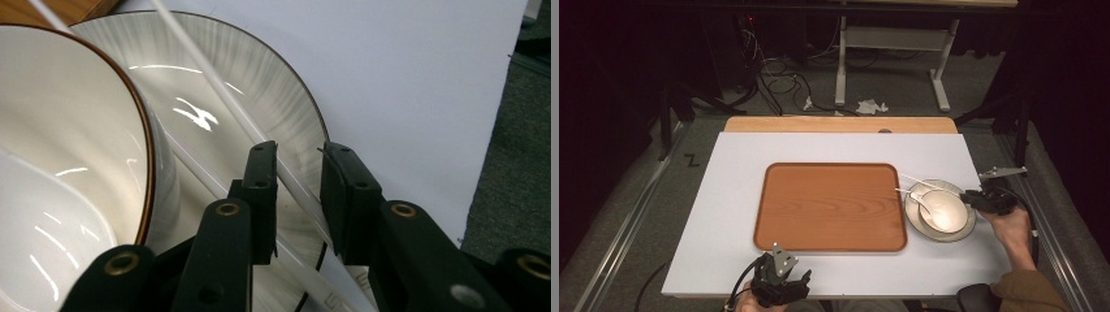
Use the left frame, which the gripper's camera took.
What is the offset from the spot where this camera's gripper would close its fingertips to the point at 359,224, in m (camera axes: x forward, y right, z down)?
(-0.038, 0.014, 0.012)

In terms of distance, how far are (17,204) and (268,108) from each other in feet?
0.350

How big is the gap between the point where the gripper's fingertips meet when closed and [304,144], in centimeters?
1.8

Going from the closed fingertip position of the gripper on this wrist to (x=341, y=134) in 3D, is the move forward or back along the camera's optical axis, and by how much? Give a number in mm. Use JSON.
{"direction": "forward", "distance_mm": 45}

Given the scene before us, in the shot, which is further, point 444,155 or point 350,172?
point 444,155

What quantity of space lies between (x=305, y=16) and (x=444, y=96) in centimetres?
10.1

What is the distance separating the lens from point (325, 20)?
18.6 centimetres

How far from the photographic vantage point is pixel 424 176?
149mm

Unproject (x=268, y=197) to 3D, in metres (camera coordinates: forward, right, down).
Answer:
(0.075, -0.002, 0.011)

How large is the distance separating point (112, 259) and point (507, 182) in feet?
3.394

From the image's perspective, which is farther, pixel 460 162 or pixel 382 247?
pixel 460 162

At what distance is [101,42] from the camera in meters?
0.150

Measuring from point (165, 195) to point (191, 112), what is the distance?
0.084 meters

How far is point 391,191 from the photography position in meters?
0.146

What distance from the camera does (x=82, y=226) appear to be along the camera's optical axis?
107mm

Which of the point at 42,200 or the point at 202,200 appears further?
the point at 202,200

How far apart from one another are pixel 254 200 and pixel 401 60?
149mm

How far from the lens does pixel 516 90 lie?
0.915 m

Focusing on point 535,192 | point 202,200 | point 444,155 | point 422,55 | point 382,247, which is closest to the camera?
point 382,247

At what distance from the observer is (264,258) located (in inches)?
2.98

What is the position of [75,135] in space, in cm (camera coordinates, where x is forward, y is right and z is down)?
(12.2, -8.6, -0.9)

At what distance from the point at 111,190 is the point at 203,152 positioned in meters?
0.045

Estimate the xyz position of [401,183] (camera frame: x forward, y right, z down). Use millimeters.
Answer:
(148, 67, 15)

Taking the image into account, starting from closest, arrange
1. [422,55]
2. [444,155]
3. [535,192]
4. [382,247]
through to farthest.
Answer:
[382,247] < [444,155] < [422,55] < [535,192]

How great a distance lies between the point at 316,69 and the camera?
17.3 centimetres

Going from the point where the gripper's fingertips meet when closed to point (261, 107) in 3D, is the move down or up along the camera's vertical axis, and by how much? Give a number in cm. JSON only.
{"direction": "up", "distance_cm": 3.1}

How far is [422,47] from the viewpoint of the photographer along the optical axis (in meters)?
0.179
